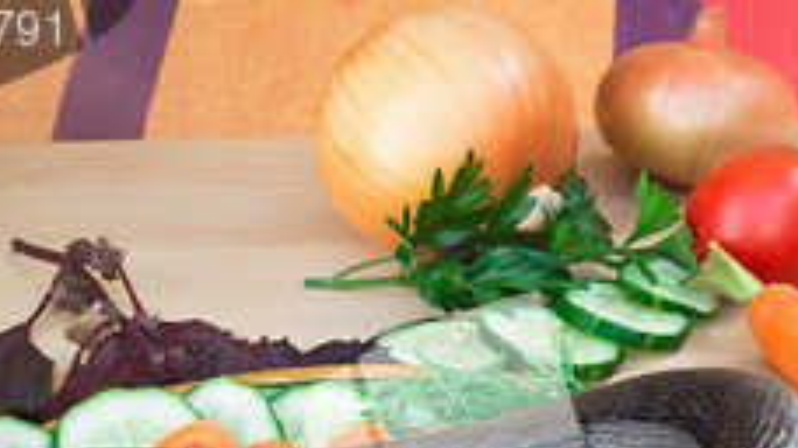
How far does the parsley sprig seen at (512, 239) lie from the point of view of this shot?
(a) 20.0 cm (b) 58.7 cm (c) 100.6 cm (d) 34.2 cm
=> c
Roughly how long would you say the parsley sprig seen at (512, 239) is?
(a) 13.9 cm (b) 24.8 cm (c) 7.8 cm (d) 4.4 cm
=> a
